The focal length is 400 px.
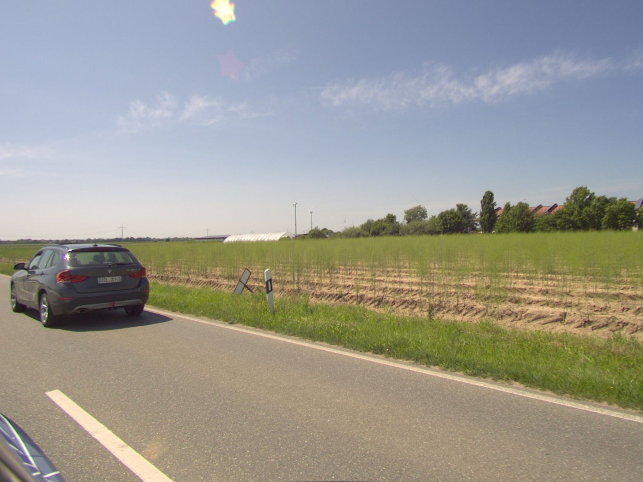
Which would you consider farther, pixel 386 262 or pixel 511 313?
pixel 386 262

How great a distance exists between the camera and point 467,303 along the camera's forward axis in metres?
9.00

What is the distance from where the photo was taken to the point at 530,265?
44.7 ft

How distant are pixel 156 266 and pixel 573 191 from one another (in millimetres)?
88169

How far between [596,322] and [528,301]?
2.74 meters

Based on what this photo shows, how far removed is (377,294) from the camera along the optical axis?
35.4 feet

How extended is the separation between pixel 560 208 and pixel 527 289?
3101 inches

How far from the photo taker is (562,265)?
11151 mm

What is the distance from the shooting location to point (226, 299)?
10496 mm

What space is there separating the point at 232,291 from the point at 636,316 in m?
10.5

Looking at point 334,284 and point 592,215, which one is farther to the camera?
point 592,215

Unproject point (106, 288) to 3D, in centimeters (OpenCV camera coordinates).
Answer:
(-324, 70, 618)

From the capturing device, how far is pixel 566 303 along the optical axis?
30.4ft

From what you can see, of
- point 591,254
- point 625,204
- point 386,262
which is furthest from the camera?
point 625,204

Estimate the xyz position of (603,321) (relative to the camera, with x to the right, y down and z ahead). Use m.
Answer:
(5.07, 1.42, 7.03)

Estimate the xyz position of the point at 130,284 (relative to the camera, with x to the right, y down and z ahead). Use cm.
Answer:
(-291, 65, 624)

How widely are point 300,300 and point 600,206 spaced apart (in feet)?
267

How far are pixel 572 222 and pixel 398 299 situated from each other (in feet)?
264

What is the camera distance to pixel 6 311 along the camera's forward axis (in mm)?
9833

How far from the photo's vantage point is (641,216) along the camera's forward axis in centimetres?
6955

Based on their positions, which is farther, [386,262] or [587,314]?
[386,262]

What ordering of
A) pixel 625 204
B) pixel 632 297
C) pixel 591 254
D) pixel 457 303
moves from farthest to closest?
pixel 625 204 → pixel 591 254 → pixel 632 297 → pixel 457 303

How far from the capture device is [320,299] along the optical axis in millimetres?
12050
